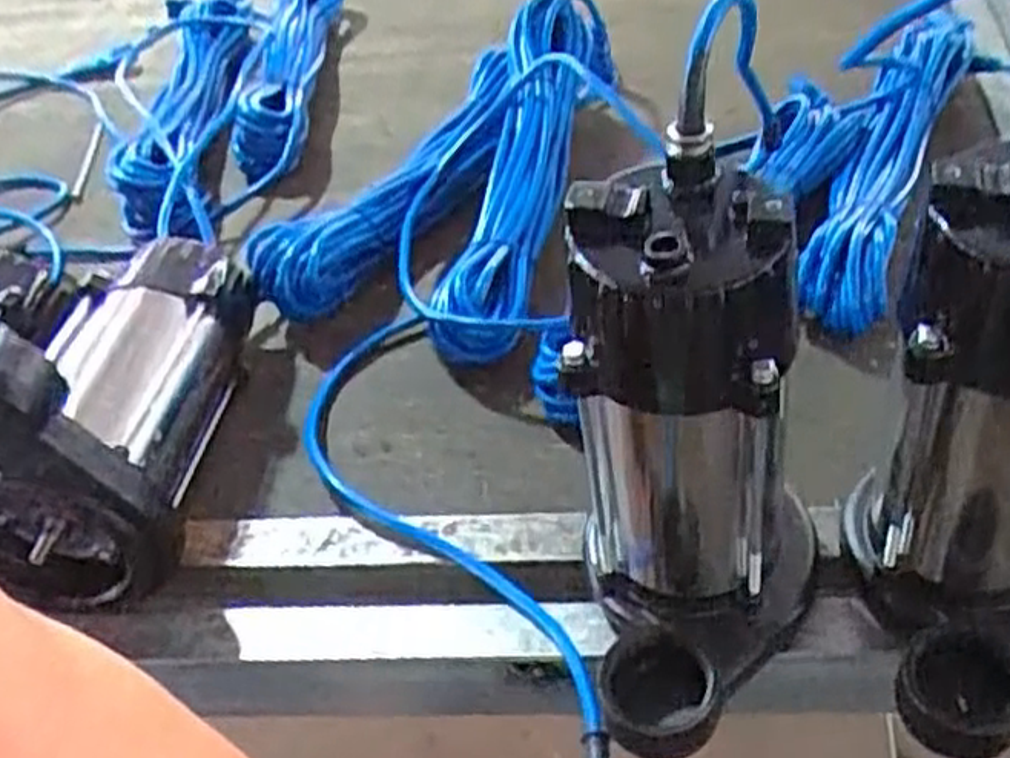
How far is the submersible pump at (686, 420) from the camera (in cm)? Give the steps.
Edge pixels: (659, 164), (693, 753)
Real size ~ 25.5 cm
Size in the image = sqrt((693 - 659)**2 + (753 - 164)**2) = 590 px
Focal length ~ 1030 px
Distance = focal length * real size / size in the image = 1030 * 25.5 / 590 = 44.5 cm
